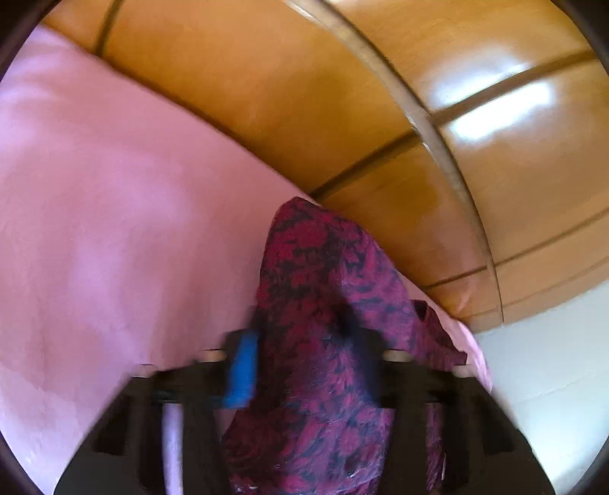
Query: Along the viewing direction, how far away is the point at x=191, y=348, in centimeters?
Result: 11.2 centimeters.
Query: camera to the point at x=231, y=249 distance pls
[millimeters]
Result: Somewhere near 158 millimeters.
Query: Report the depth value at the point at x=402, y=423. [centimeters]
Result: It's about 4.7 centimeters away.
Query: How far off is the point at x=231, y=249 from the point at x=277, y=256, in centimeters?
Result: roughly 4.5 centimeters
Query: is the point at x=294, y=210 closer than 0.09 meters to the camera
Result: No.
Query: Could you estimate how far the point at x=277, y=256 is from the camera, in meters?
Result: 0.131 meters, roughly.
